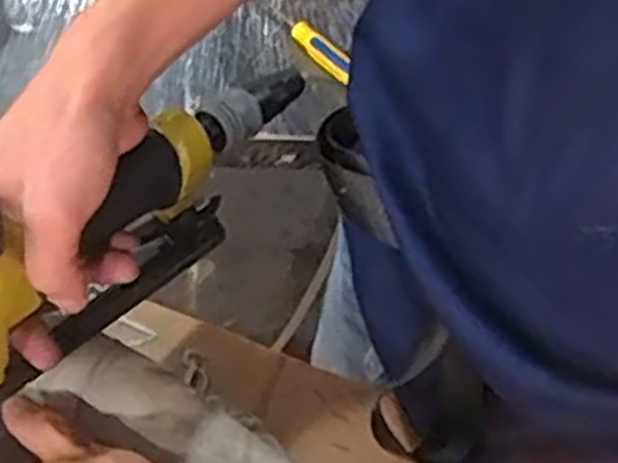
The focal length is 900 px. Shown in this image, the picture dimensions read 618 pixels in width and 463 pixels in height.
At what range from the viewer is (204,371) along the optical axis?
0.533m

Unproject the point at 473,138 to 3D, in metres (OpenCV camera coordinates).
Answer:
(0.053, -0.031, 0.306)

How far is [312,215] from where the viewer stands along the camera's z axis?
191.1 centimetres

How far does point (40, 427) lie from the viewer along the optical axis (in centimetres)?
41.9

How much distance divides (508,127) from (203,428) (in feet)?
0.755

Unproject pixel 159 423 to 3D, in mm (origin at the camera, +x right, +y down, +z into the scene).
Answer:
(-74, 94, 440)

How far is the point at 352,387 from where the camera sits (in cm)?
54.5

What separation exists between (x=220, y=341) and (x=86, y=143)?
21.3 cm

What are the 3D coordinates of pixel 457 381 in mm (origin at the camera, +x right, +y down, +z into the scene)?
(67, 69, 432)

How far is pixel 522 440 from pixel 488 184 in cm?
15.4

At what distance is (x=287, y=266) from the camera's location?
1892 millimetres

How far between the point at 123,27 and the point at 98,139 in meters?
0.049

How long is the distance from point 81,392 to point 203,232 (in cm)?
11.1

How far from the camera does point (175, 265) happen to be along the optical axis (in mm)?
489

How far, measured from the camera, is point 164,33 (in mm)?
383

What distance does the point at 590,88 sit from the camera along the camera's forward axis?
0.239 m

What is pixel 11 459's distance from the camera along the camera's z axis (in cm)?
43.0
